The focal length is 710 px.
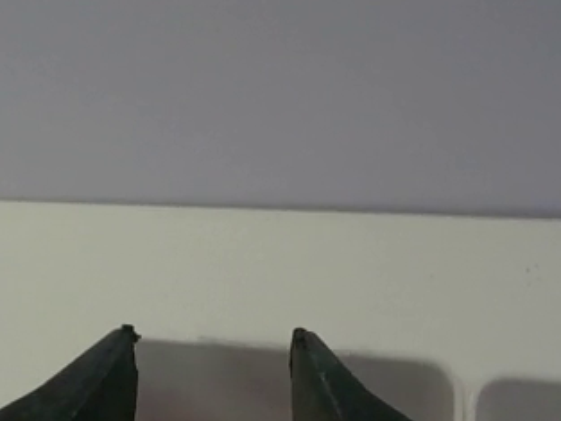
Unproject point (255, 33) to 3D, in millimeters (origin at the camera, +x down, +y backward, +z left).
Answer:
(-86, -350, 13)

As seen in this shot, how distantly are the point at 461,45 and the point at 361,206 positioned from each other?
0.373 ft

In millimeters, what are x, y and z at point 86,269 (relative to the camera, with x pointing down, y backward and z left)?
(35, -403, 113)

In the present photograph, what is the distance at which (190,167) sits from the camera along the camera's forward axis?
0.41 metres

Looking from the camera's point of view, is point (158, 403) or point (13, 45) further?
point (13, 45)

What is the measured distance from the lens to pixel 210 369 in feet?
0.61

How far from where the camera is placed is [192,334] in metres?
0.36

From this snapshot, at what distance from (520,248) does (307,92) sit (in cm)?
14.2

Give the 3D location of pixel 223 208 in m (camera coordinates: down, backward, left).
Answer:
(-0.001, -0.433, 0.036)

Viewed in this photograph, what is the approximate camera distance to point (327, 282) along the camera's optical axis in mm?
378

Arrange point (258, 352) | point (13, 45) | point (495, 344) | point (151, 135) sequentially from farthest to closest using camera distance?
point (151, 135)
point (13, 45)
point (495, 344)
point (258, 352)

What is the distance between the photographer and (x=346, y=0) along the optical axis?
331 millimetres

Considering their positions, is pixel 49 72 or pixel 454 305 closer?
pixel 454 305

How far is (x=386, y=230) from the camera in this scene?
0.41 m

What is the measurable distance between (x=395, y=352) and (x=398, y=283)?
0.04 metres

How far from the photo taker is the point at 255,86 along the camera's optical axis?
370 millimetres

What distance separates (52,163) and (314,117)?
16.8 cm

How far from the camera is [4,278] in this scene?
404mm

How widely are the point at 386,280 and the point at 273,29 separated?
0.14 m

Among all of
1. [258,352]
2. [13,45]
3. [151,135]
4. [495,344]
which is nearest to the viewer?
[258,352]

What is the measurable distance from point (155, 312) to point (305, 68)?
149mm

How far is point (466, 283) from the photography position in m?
0.37
